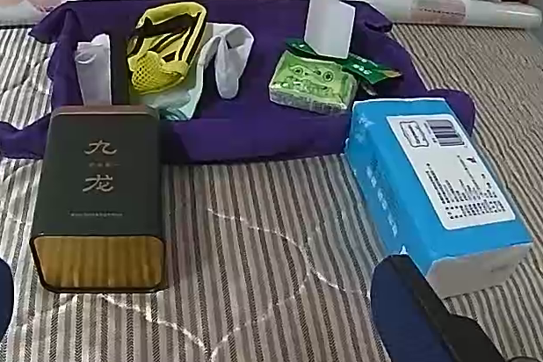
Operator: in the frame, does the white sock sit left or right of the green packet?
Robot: left
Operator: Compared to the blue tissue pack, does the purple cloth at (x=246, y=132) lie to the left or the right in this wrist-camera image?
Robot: left
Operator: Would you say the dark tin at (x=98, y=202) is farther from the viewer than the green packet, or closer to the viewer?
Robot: closer
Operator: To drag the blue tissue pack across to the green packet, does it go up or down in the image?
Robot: up
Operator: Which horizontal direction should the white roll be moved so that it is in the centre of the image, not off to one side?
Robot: right
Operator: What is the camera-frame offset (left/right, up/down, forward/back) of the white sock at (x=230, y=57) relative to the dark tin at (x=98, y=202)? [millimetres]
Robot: 90 mm right; 105 mm up; 169 mm forward
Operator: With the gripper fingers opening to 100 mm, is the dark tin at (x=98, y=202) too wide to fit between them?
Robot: nope
